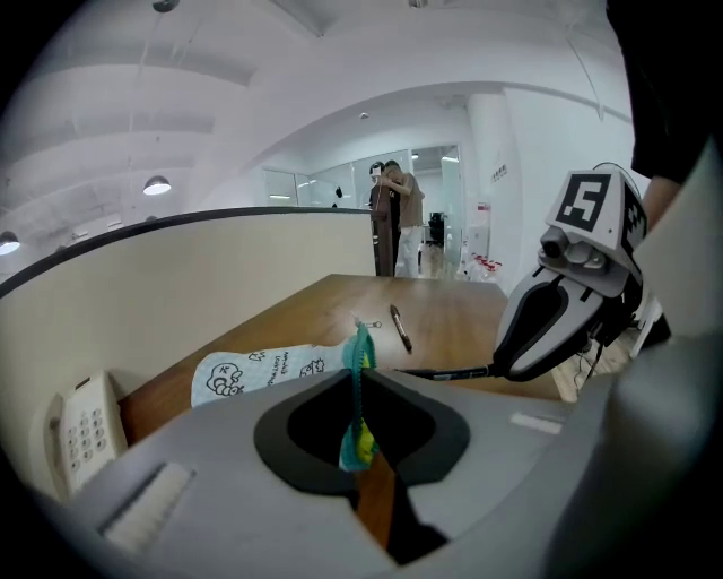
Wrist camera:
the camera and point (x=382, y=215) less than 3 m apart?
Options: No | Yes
Yes

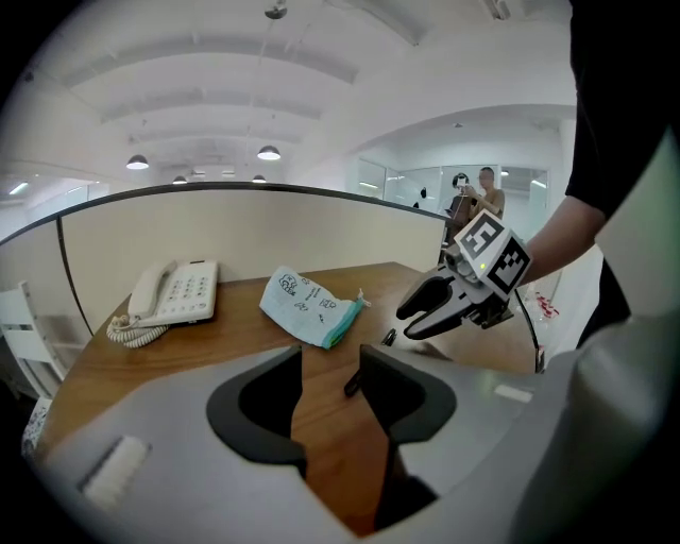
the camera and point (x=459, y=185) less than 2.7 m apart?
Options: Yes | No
Yes

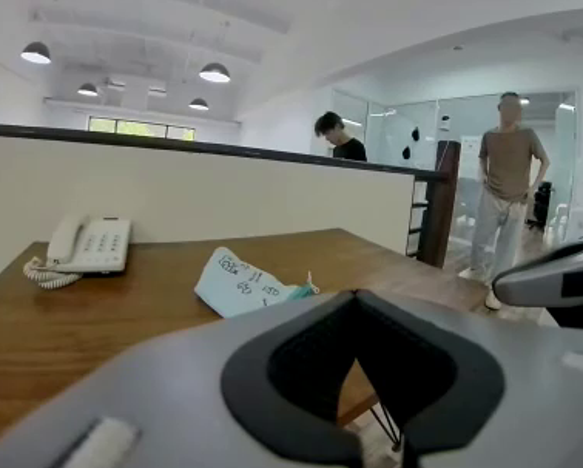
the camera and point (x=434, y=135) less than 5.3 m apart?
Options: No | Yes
Yes

